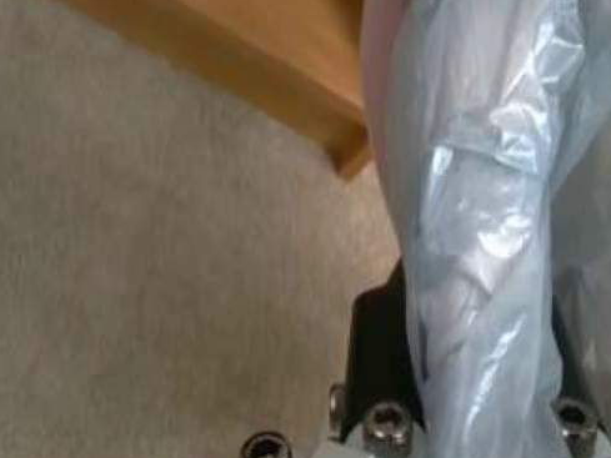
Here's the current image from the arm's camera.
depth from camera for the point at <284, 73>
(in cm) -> The camera is 41.1 cm from the point at <284, 73>.
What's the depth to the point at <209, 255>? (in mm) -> The camera is 423 mm from the point at <209, 255>.
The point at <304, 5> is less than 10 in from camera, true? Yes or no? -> no
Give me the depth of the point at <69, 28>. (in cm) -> Approximately 42.0 cm.
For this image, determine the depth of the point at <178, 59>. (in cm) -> About 44.1 cm.
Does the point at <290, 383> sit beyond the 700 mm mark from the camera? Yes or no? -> no
